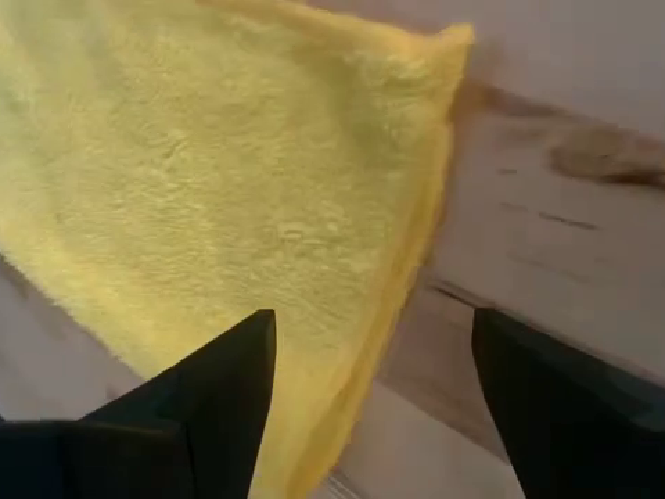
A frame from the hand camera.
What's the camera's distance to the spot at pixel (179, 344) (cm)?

17.9cm

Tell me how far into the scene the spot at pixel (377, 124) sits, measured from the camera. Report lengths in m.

0.120m

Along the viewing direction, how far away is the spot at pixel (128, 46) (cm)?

16.4cm

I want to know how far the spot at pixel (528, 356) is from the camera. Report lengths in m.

0.080m

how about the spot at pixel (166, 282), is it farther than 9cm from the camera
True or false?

True

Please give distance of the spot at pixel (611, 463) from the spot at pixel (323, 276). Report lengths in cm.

9.1cm

